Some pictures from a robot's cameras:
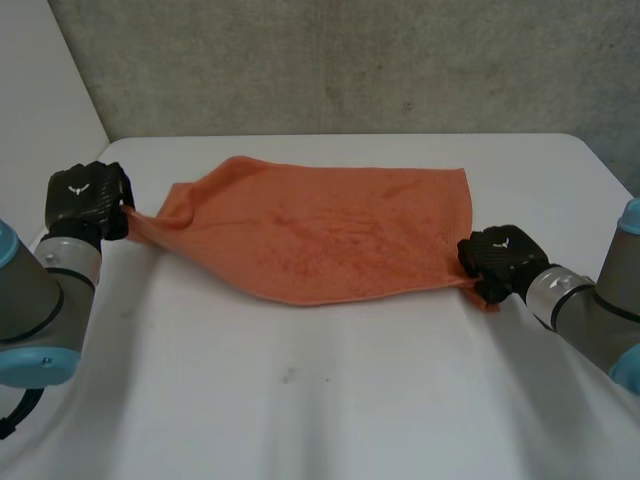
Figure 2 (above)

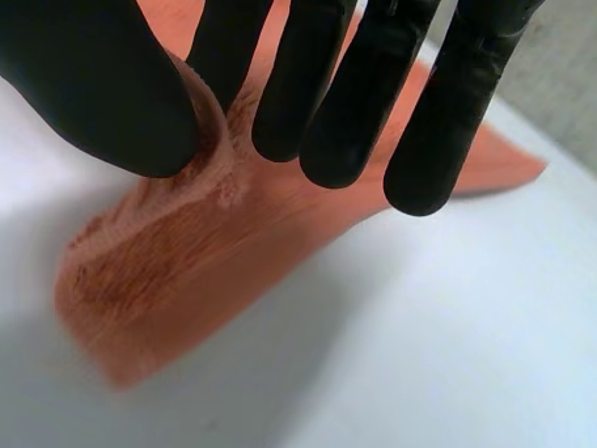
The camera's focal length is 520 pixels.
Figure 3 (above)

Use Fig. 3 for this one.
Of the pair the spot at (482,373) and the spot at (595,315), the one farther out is the spot at (595,315).
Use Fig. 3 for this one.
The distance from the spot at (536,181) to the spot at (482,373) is 9.4 inches.
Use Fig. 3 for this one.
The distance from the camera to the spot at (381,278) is 13.3 inches.
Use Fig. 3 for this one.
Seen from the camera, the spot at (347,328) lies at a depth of 12.0 inches.
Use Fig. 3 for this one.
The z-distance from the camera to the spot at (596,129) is 21.9 inches.
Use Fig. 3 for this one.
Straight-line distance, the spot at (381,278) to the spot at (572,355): 6.0 inches.
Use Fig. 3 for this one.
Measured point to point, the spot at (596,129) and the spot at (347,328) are 16.2 inches apart.
